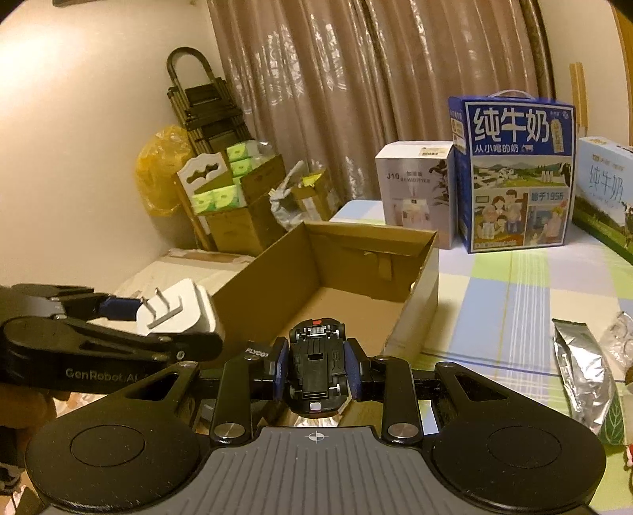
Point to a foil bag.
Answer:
(582,372)

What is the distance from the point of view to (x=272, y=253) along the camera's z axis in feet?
1.36

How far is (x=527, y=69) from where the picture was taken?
2.643 feet

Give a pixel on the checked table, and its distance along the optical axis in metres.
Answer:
(514, 293), 0.394 metres

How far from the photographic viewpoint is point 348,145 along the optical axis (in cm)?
158.4

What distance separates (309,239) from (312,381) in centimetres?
36.1

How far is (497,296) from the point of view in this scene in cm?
39.9

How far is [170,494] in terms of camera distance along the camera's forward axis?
3.5 cm

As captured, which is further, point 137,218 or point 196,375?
point 137,218

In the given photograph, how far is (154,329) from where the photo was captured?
0.18 m

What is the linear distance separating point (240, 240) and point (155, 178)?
58.5 centimetres

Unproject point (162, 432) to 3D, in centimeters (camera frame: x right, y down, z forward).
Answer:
(-3.3, 3.3, 5.0)

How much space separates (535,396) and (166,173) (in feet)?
5.20

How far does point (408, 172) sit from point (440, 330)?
0.906ft

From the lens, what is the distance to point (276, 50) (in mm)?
1360

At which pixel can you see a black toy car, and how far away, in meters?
(317, 369), 0.132 meters

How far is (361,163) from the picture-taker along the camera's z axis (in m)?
1.63

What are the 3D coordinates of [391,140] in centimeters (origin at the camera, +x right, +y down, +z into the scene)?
(39.0, -69.6, 139.7)

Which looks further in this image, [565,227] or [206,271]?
[206,271]

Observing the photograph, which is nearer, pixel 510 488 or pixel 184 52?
pixel 510 488
